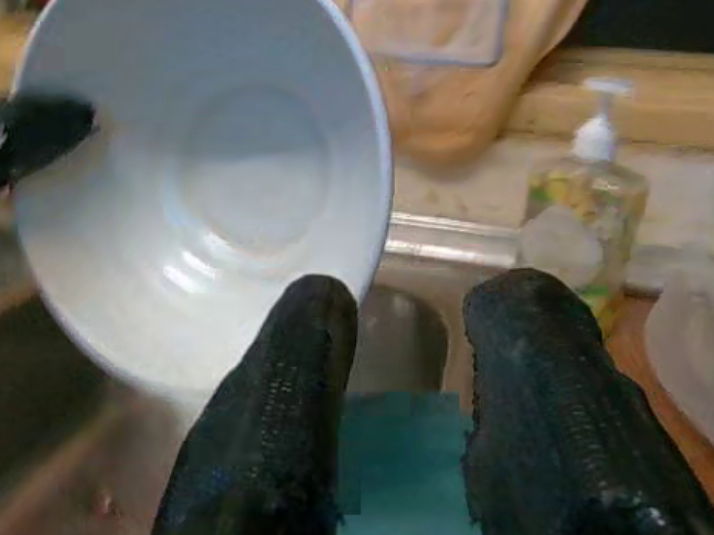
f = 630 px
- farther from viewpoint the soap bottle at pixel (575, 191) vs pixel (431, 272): pixel (431, 272)
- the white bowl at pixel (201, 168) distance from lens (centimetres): 28.8
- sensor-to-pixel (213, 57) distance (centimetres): 25.9
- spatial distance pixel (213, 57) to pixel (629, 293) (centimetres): 40.3
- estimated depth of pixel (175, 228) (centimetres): 29.3
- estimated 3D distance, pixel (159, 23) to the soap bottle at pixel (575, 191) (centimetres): 29.8
